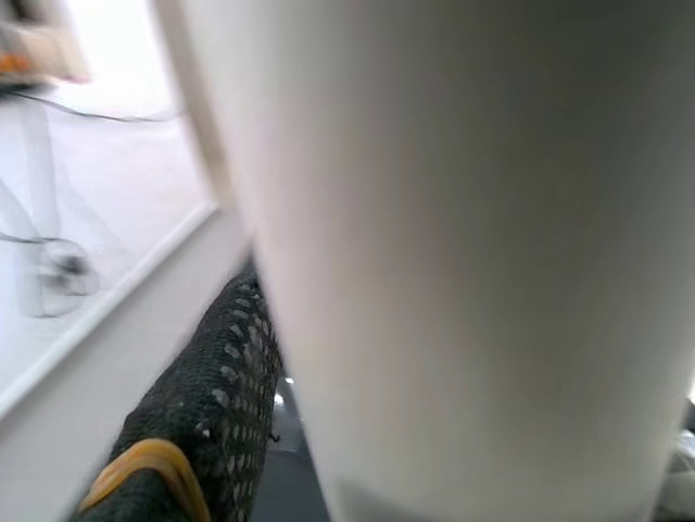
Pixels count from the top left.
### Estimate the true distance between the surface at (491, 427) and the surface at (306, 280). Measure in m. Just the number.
0.039

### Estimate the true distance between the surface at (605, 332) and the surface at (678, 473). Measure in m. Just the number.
0.081

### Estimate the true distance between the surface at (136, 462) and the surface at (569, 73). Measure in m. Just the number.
0.091

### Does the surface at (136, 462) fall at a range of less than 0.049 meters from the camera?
No

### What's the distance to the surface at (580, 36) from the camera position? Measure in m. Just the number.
0.046

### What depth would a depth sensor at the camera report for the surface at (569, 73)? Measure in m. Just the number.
0.047

